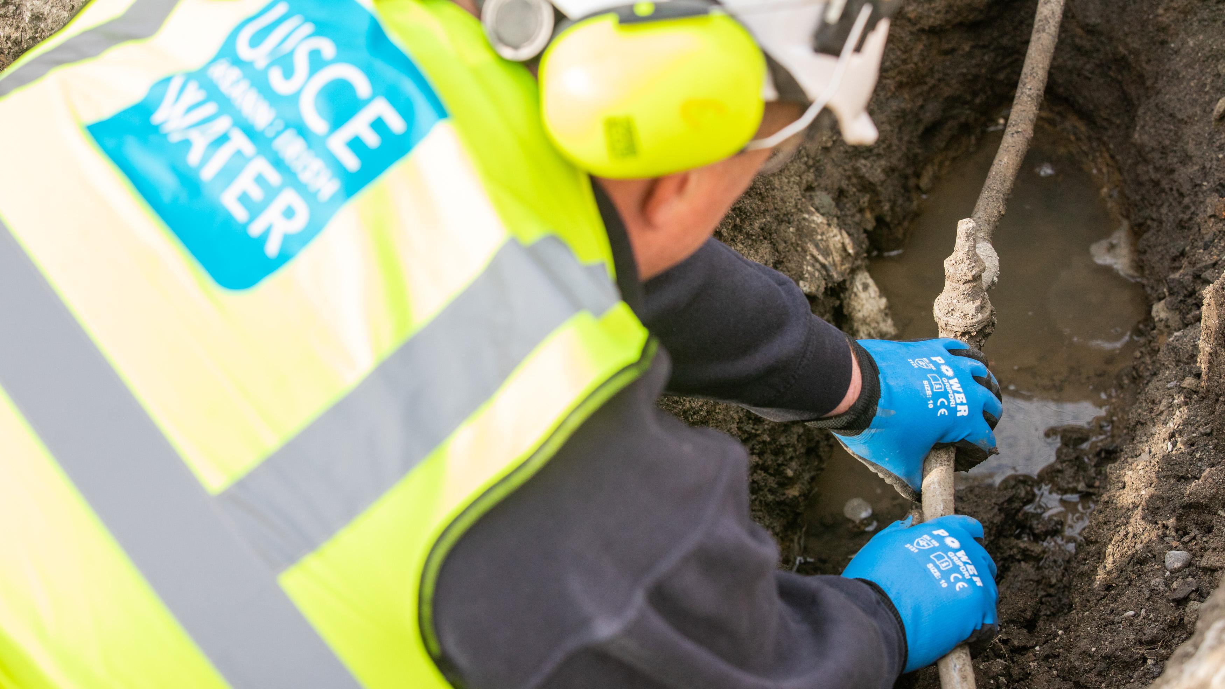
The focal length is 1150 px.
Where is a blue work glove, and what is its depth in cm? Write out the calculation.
Location: (918, 407)
Edges: (815, 424), (996, 383)
Apparent size = √((996 - 815)² + (424 - 383)²) = 186 px
Physical size ≈ 21.7 cm
Distance = focal length × physical size / apparent size = 1150 × 21.7 / 186 = 134.2 cm
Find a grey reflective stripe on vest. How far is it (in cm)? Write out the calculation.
Location: (411, 398)
Edges: (249, 538), (576, 263)
Apparent size = √((576 - 249)² + (538 - 263)²) = 427 px
Physical size ≈ 27.5 cm
Distance = focal length × physical size / apparent size = 1150 × 27.5 / 427 = 74.1 cm
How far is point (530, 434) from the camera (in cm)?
72.6
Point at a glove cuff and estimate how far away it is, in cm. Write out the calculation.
Location: (894, 617)
Edges: (870, 579), (909, 661)
Apparent size = √((909 - 870)² + (661 - 579)²) = 91 px
Physical size ≈ 8.4 cm
Distance = focal length × physical size / apparent size = 1150 × 8.4 / 91 = 106.2 cm
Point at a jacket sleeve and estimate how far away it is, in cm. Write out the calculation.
Location: (746, 337)
Edges: (653, 278), (842, 396)
Apparent size = √((842 - 653)² + (396 - 278)²) = 223 px
Physical size ≈ 23.1 cm
Distance = focal length × physical size / apparent size = 1150 × 23.1 / 223 = 119.1 cm
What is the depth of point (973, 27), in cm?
194.7
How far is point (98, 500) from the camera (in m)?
0.756
